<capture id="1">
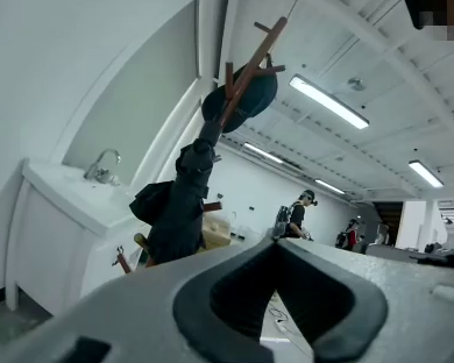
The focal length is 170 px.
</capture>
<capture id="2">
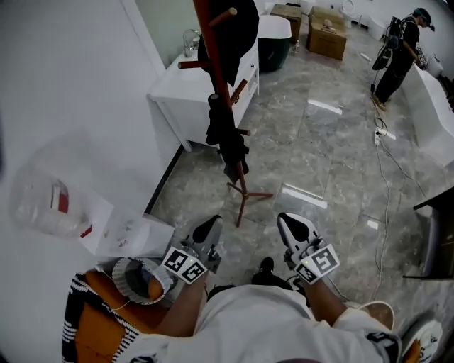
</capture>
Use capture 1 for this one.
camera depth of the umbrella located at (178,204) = 1.1 feet
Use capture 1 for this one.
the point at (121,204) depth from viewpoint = 4.8 feet
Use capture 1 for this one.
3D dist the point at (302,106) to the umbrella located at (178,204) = 9.5 feet
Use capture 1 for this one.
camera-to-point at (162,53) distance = 4.5 feet
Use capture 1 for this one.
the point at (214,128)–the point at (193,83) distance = 8.9 feet
